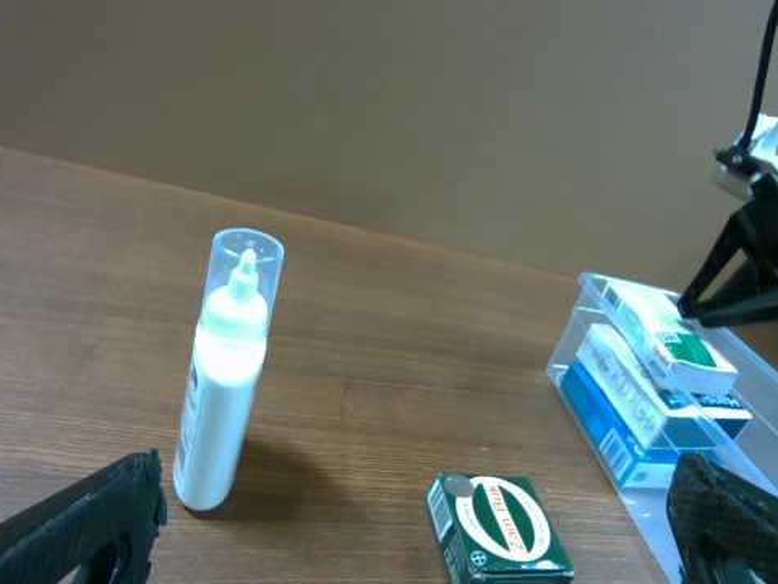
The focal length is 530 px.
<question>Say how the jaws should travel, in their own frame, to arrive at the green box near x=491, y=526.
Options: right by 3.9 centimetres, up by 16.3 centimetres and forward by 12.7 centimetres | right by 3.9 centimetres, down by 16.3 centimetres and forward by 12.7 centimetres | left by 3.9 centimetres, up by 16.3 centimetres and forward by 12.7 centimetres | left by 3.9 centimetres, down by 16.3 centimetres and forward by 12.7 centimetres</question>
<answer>right by 3.9 centimetres, down by 16.3 centimetres and forward by 12.7 centimetres</answer>
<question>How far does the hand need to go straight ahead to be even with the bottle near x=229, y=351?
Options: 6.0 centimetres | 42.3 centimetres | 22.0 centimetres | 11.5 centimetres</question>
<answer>11.5 centimetres</answer>
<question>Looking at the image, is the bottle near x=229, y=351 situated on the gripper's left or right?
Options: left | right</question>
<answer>left</answer>
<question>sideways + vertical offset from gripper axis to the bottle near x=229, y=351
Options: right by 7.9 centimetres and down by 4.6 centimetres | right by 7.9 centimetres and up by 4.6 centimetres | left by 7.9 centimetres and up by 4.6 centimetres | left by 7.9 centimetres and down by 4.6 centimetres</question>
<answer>left by 7.9 centimetres and down by 4.6 centimetres</answer>
